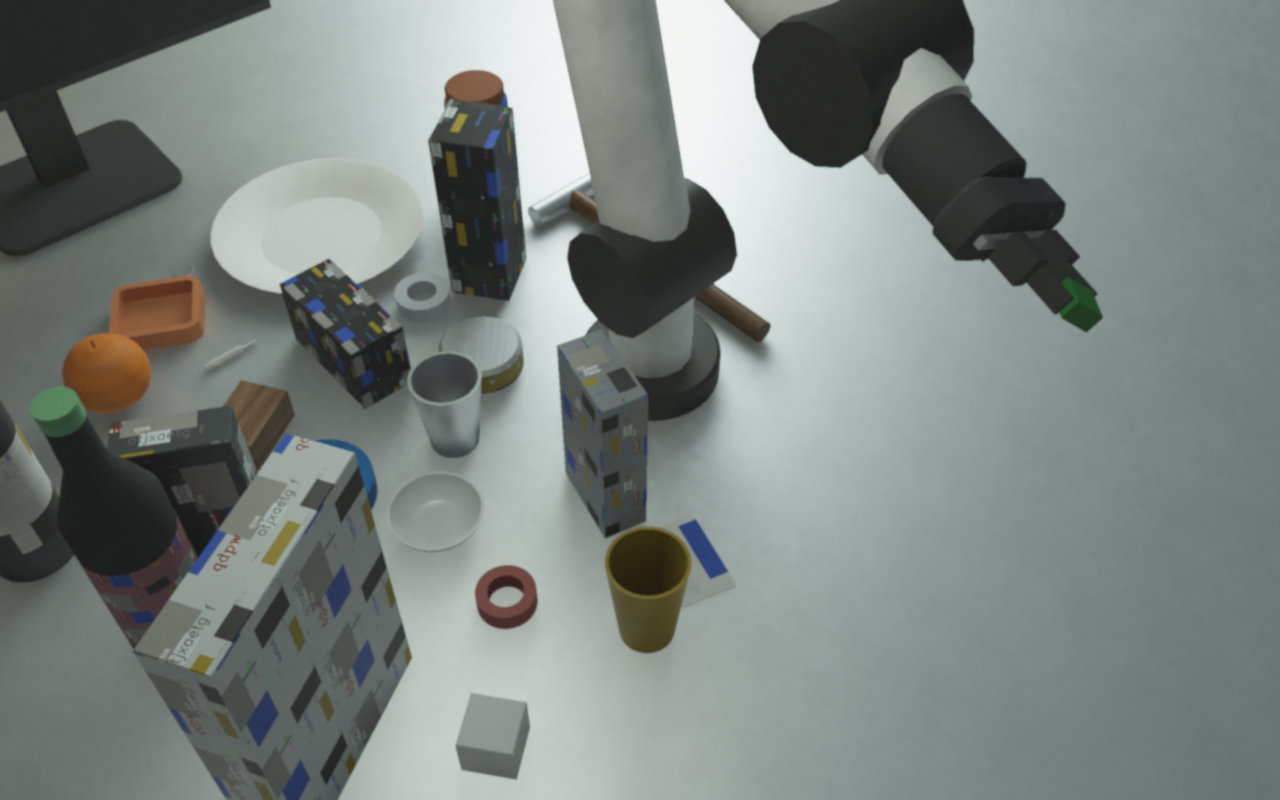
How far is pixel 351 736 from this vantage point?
0.91 m

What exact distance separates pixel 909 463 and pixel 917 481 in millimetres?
22

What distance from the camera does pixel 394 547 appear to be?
3.523 ft

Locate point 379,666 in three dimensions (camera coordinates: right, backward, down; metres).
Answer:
(-0.205, -0.931, 0.210)

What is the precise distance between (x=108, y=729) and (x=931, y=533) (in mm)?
725

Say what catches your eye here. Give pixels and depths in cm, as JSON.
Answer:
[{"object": "box", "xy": [479, 198], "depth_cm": 118.7}, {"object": "bottle", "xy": [113, 517], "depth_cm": 84.2}]

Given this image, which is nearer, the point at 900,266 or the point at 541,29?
the point at 900,266

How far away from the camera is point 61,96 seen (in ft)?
5.05

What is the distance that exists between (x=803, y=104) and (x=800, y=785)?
519 mm

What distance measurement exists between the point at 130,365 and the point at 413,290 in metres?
0.30

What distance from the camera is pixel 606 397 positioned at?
3.147 ft

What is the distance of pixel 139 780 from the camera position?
92.7 cm

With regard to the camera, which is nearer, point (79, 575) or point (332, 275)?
point (79, 575)

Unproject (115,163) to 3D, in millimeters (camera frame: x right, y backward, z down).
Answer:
(-635, -1431, -287)

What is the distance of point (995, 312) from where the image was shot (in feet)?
4.20

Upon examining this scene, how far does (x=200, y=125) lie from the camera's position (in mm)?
1500

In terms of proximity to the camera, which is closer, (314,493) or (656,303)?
(314,493)

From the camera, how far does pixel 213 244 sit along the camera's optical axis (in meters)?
1.31
